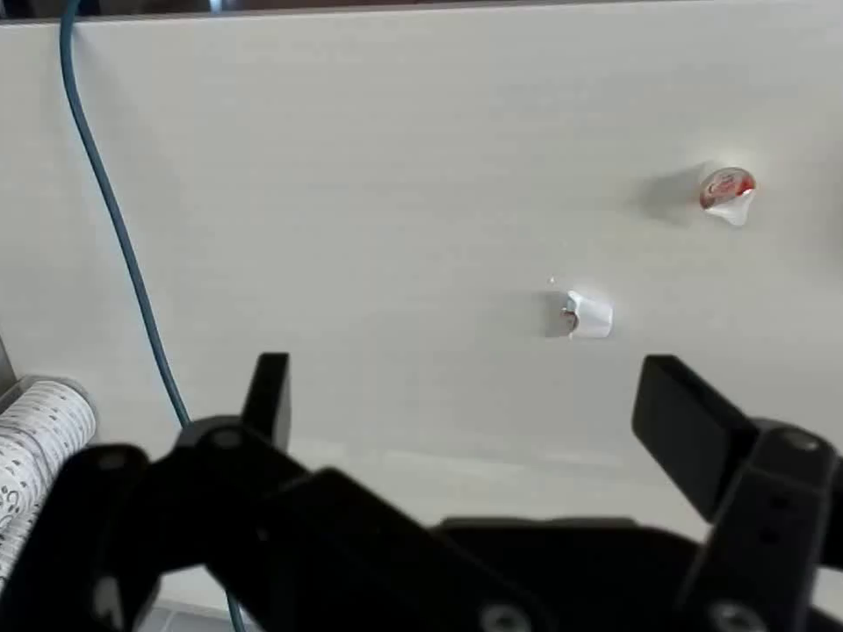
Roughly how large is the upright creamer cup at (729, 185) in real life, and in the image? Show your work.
Real size ≈ 3.7 cm
Endpoints: (718, 216), (736, 167)
Apparent size = sqrt((736 - 718)^2 + (216 - 167)^2) = 52 px
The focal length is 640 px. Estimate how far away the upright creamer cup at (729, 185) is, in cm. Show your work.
Depth = focal length * real size / apparent size = 640 * 3.7 / 52 = 45.5 cm
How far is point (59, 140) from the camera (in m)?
0.589
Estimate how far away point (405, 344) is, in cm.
61.0
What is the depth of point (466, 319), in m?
0.580
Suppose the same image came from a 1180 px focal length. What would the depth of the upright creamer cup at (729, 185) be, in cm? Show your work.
Depth = focal length * real size / apparent size = 1180 * 3.7 / 52 = 84.0 cm
